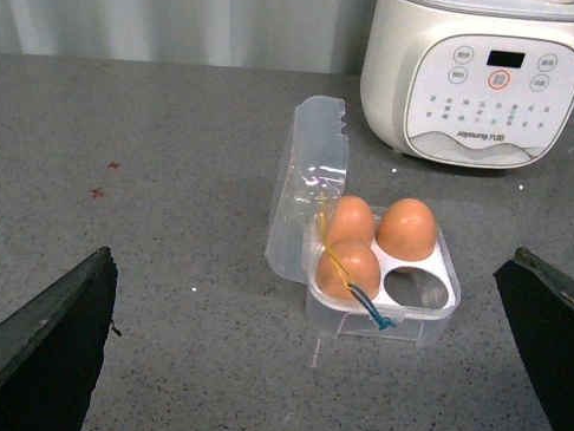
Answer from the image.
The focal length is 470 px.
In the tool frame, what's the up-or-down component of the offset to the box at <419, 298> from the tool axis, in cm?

16.5 centimeters down in the wrist view.

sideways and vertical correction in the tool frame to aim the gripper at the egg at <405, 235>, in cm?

It's 8.7 centimeters right and 13.3 centimeters down in the gripper's frame.

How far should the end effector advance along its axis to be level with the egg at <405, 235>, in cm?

17.8 centimeters or so.

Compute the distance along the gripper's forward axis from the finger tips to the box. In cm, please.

15.2 centimeters forward.

